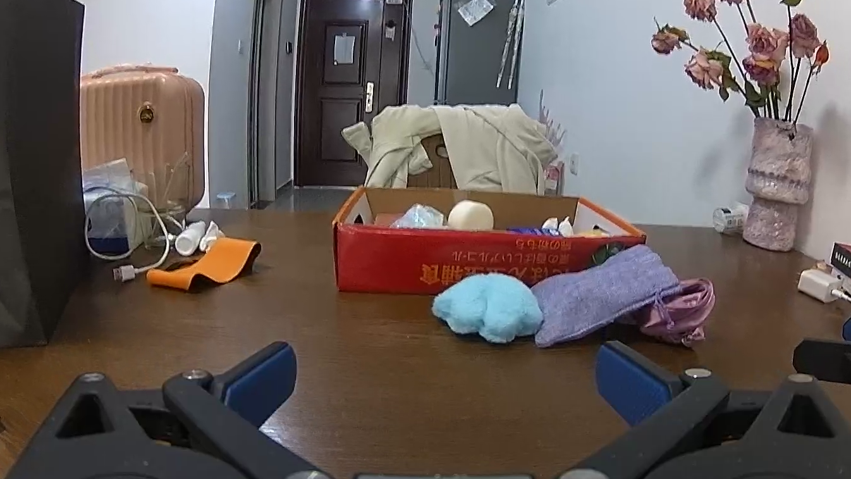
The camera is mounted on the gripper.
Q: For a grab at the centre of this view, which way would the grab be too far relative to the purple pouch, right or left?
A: left
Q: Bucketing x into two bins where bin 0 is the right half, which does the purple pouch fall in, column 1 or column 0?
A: column 0
